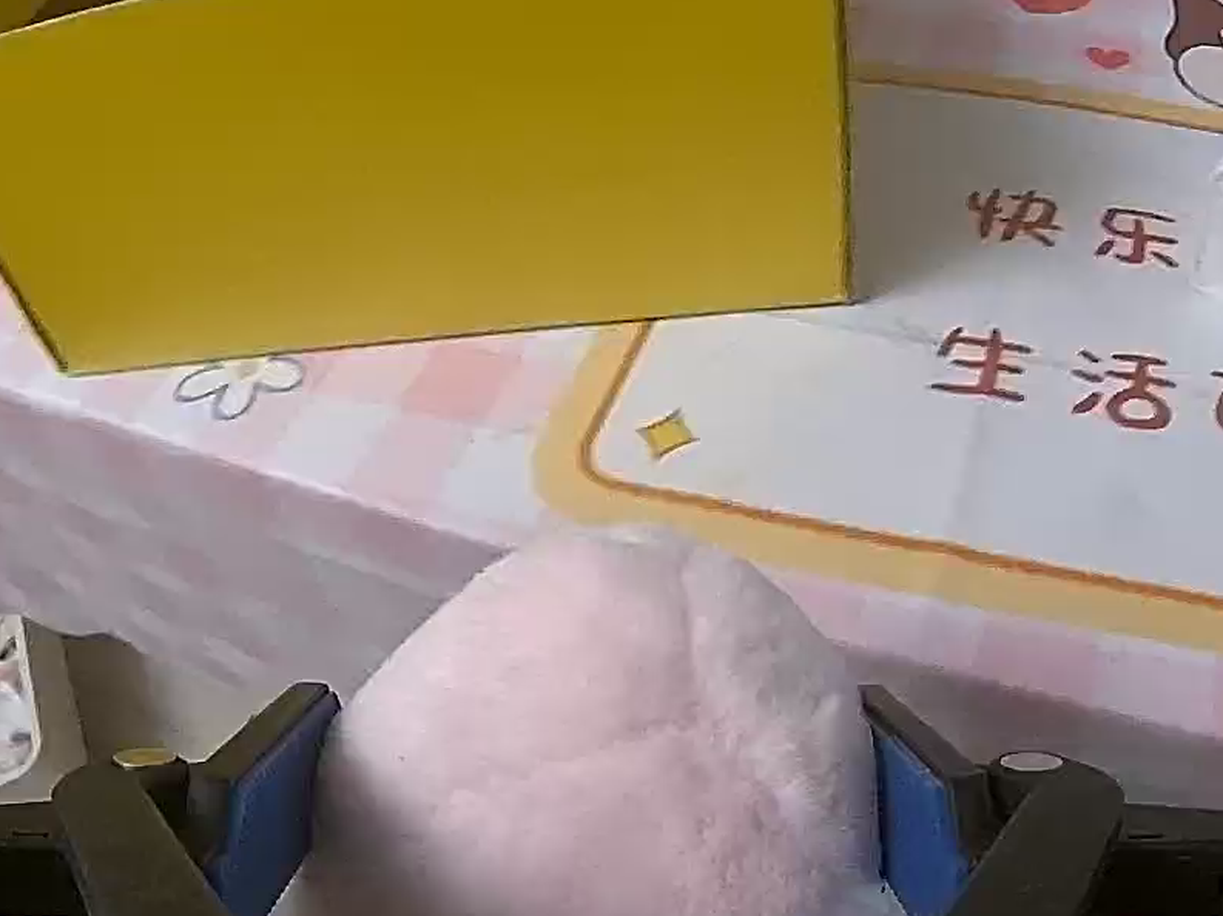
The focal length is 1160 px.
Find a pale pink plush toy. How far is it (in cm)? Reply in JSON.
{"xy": [602, 796], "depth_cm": 10.8}
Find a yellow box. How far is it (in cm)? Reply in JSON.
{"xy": [489, 37], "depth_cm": 25.0}
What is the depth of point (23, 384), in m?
0.346
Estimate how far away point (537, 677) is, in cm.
11.6
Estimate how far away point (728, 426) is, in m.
0.285
